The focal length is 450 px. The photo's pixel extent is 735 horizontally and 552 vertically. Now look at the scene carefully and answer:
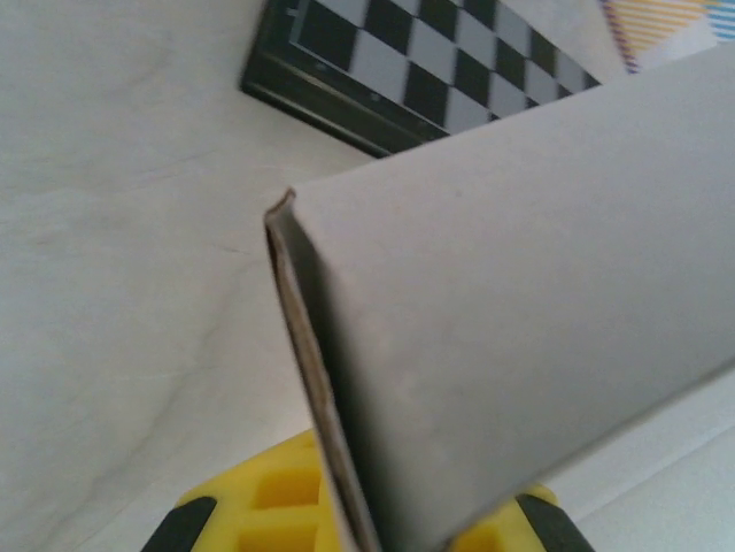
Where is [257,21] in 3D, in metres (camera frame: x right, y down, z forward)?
(-0.071, -0.175, 0.307)

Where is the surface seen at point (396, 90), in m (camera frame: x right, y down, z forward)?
(0.024, -0.126, 0.304)

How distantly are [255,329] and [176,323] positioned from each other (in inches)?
1.72

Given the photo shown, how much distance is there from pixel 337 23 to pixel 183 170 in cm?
13.7

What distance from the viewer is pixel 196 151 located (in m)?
0.266

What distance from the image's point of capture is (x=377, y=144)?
325 mm

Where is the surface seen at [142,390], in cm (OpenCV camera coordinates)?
(-11.0, 5.7, 22.7)

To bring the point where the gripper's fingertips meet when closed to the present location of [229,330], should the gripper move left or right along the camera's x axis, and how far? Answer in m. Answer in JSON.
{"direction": "left", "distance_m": 0.075}

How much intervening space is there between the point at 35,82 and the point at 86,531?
222 mm

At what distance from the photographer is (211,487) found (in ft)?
0.216

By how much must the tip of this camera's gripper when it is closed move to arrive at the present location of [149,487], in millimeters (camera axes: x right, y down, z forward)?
(-105, 68, 127)

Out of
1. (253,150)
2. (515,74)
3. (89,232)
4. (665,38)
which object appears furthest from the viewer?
(665,38)

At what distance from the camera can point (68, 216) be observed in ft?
0.740

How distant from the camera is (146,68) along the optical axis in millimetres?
261

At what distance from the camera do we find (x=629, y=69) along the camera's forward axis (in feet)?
1.935

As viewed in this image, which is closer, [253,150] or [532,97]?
[253,150]

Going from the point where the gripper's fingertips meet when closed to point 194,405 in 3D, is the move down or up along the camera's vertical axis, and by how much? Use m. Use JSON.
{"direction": "down", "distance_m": 0.033}

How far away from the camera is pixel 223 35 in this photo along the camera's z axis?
0.955ft

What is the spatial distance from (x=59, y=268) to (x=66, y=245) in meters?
0.012

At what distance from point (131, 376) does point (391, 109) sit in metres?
0.222

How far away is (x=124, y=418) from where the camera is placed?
22.0 centimetres

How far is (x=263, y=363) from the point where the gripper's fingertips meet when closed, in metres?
0.178

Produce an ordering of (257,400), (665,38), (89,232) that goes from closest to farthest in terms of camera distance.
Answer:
(89,232)
(257,400)
(665,38)

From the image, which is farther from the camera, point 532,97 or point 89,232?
point 532,97

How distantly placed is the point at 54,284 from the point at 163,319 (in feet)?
0.172

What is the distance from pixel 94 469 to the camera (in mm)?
210

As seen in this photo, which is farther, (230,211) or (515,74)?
(515,74)
